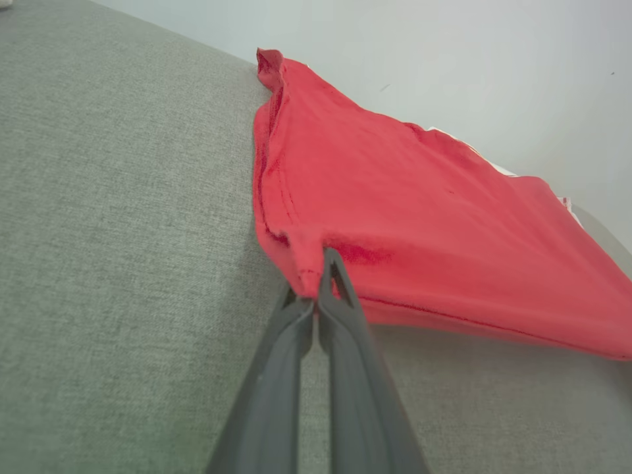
Estimate the camera's range to the spot at pixel [405, 74]. Roughly is fine.
Answer: 542 mm
Which one is closer up, the red cloth @ [418, 224] or the spot at pixel [200, 405]?
Answer: the spot at pixel [200, 405]
Need the camera-distance difference: the spot at pixel [212, 179] minus the spot at pixel [257, 316]. Roughly is fine.
Answer: 41 mm
Can you tell if the spot at pixel [33, 256] is closer to the camera than the spot at pixel [414, 236]? Yes or no?
Answer: yes
